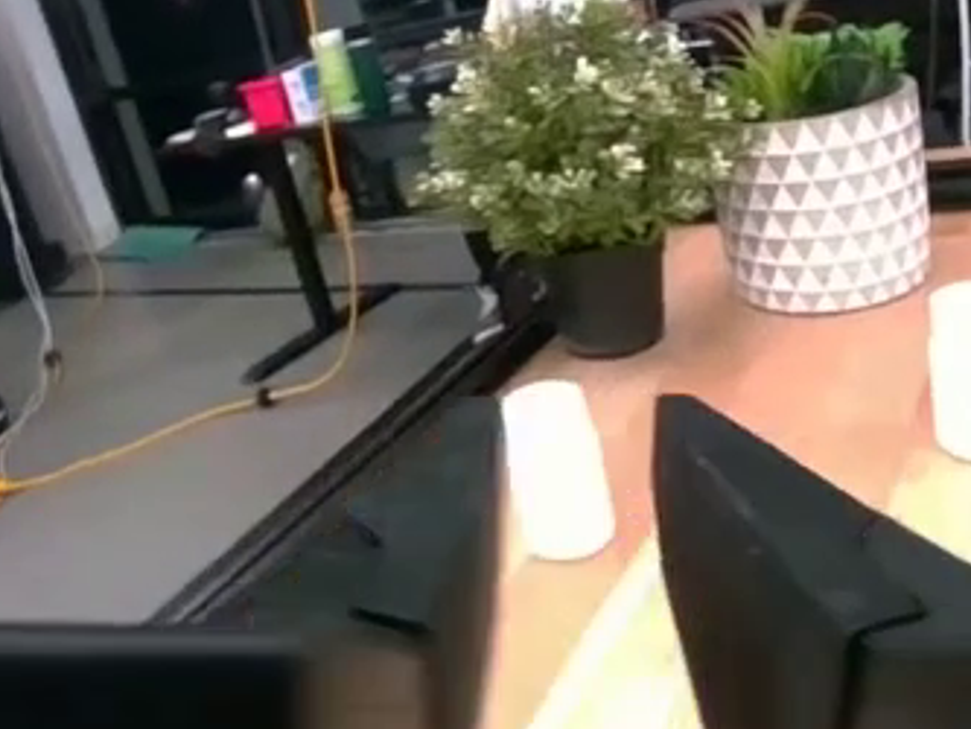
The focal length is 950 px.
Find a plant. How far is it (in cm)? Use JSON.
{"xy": [587, 135], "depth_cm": 51.7}
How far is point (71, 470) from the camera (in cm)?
291.4
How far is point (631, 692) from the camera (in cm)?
33.8
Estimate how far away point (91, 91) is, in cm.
484.0
